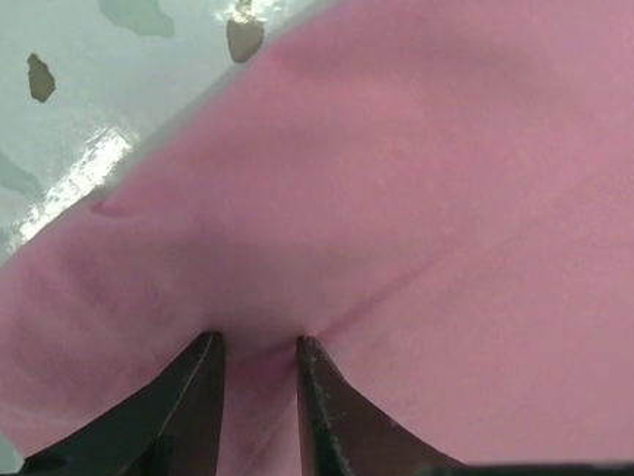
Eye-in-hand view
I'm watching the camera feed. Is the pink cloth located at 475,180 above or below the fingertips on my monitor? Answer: The pink cloth located at 475,180 appears above the fingertips in the photo.
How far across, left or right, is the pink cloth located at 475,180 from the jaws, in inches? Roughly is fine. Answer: 2 inches to the right or so.
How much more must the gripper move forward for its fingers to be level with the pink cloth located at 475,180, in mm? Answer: Around 25 millimeters to go.
